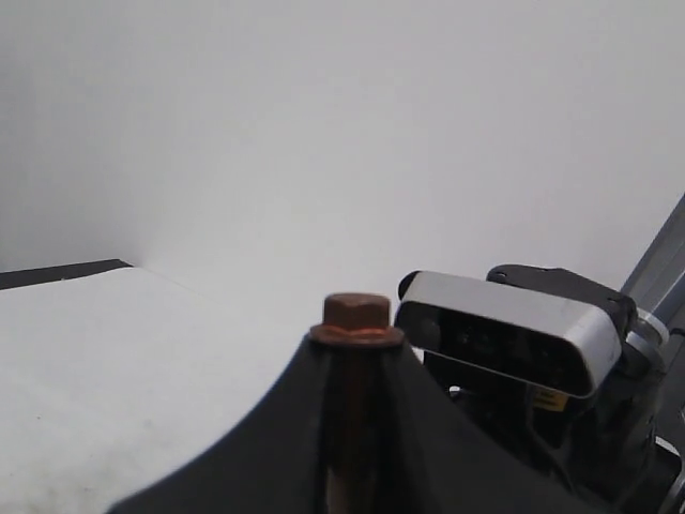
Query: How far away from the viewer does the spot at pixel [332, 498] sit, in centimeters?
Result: 10.4
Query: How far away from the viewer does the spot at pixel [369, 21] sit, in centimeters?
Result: 67.4
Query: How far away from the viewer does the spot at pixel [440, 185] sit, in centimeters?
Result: 67.5
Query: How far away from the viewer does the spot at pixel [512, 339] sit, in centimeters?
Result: 18.3
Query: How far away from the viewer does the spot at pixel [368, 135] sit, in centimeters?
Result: 69.8
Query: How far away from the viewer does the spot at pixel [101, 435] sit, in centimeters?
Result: 44.6
